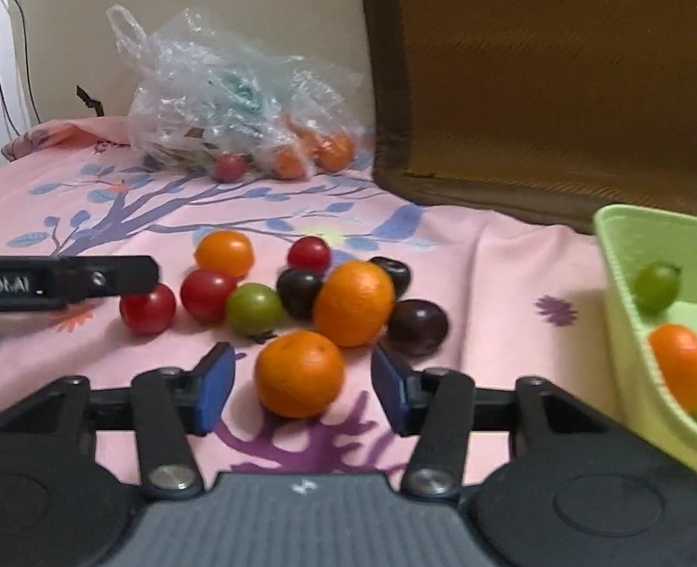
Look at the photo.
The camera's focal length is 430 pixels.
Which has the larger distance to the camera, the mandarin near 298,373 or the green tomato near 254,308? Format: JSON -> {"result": "green tomato"}
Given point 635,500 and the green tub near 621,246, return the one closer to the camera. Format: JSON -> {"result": "point 635,500"}
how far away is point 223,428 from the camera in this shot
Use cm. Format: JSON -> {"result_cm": 16.8}
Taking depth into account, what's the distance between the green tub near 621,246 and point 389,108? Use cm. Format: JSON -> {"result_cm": 25.7}
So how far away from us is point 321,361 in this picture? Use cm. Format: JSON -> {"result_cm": 16.3}
